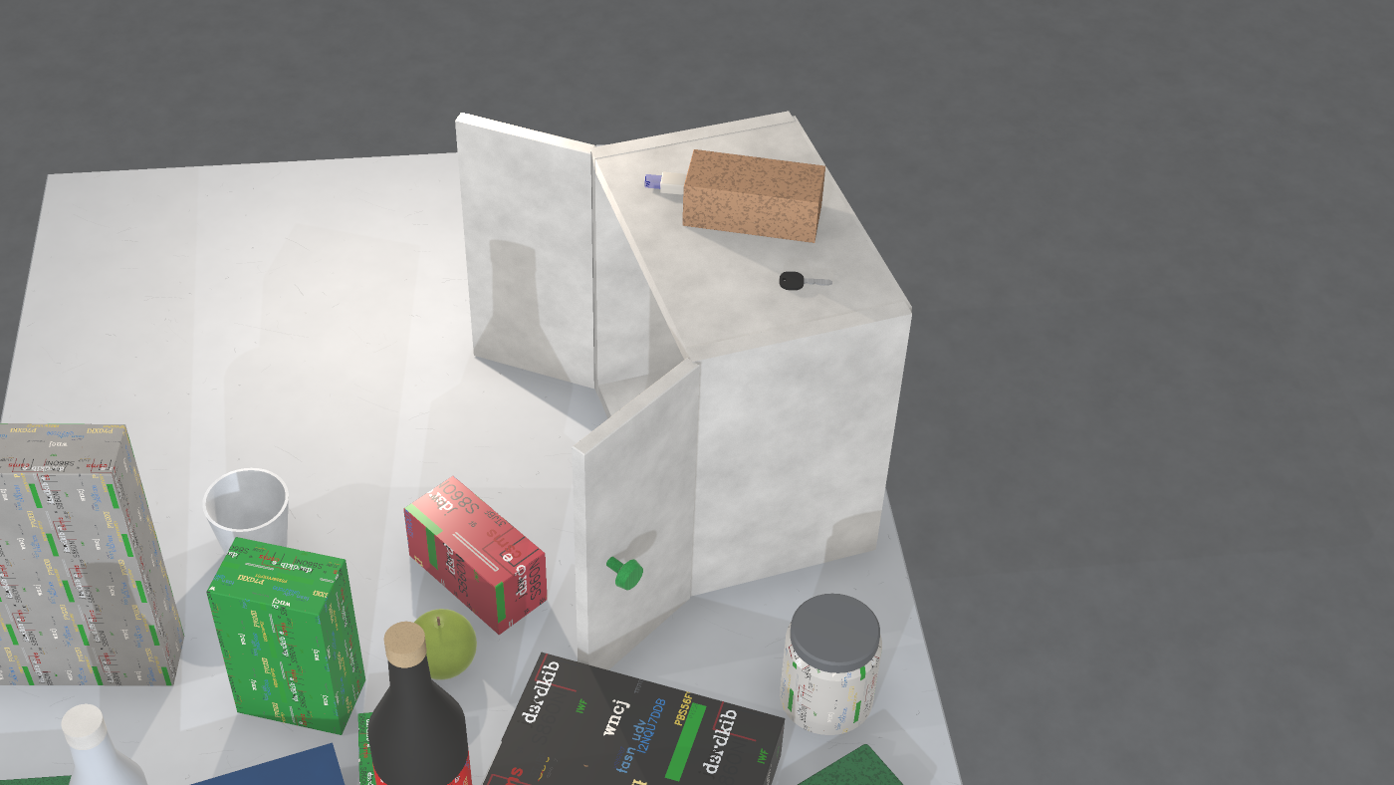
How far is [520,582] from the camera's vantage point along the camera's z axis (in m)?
1.713

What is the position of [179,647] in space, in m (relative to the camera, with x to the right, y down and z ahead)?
(-0.478, 0.235, 1.707)

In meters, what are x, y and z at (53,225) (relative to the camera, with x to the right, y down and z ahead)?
(-0.741, -0.192, 2.125)

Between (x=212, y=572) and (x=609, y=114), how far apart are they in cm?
207.6

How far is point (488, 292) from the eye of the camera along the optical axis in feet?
6.289

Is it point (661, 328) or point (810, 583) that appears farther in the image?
point (661, 328)

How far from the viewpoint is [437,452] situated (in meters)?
1.897

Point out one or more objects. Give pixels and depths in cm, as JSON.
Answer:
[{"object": "box", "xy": [753, 195], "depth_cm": 162.9}]

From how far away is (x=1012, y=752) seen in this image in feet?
8.766

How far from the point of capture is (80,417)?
1.916 metres

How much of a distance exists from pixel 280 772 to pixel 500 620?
0.826 feet

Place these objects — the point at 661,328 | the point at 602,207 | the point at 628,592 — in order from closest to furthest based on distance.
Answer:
the point at 628,592 < the point at 602,207 < the point at 661,328

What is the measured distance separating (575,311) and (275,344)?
35.1cm

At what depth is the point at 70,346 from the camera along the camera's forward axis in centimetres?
198.9

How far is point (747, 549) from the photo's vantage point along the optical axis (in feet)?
5.754

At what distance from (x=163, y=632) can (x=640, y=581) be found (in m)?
0.428

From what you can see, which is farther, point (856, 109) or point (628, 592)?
point (856, 109)

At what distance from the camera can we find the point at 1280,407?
3.178 meters
